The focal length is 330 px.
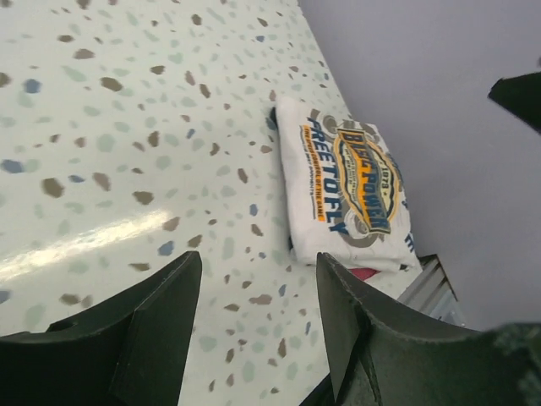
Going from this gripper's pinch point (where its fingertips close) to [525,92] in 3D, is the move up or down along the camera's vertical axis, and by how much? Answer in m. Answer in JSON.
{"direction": "up", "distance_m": 0.095}

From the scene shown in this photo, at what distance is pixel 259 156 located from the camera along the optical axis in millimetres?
443

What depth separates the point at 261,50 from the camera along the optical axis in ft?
1.679

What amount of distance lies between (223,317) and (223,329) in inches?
0.46

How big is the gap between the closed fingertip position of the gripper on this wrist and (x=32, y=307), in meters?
0.215

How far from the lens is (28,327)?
0.247 m

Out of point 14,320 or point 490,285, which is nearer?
point 14,320

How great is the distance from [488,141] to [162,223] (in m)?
0.503

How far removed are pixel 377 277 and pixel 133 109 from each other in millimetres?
415

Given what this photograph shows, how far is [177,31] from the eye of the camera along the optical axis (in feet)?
1.379

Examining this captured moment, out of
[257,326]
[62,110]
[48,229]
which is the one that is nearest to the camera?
[48,229]

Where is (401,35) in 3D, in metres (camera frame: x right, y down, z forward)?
(0.214, -0.292, 0.559)

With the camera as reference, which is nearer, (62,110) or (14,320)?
(14,320)

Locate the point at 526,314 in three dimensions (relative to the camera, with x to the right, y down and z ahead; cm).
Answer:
(42.8, 18.5, 55.7)

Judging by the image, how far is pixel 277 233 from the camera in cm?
42.3

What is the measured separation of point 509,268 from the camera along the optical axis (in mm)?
554

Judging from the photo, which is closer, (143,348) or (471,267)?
(143,348)

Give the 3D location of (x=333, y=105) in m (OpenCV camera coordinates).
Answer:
(0.102, -0.179, 0.586)

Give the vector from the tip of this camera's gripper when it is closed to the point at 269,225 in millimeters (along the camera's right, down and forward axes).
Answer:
(0, 0, 270)

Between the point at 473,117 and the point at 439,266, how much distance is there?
28.2cm

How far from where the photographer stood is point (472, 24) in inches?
19.22

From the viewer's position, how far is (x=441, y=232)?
24.15 inches

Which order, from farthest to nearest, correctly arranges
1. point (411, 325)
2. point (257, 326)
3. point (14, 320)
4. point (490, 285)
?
point (490, 285), point (257, 326), point (14, 320), point (411, 325)

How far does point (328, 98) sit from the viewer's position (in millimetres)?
583

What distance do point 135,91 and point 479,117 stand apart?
50.3 centimetres

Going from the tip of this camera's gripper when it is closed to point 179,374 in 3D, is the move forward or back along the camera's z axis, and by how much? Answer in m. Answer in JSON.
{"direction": "back", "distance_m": 0.034}
